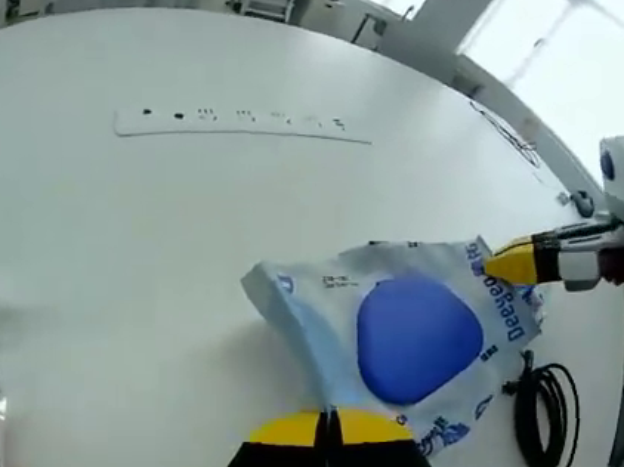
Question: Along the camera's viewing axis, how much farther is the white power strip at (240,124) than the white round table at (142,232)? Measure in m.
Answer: 0.118 m

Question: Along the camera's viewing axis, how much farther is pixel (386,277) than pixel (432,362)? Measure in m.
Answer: 0.027 m

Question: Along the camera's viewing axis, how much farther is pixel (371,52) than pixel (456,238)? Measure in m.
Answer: 0.578 m

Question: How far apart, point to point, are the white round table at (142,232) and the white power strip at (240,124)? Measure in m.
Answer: 0.163 m

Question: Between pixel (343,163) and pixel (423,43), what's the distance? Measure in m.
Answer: 1.398 m

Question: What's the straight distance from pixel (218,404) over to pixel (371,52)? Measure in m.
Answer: 1.058 m

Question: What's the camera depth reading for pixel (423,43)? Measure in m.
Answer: 1.274 m

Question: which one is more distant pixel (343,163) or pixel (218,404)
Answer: Pixel (343,163)

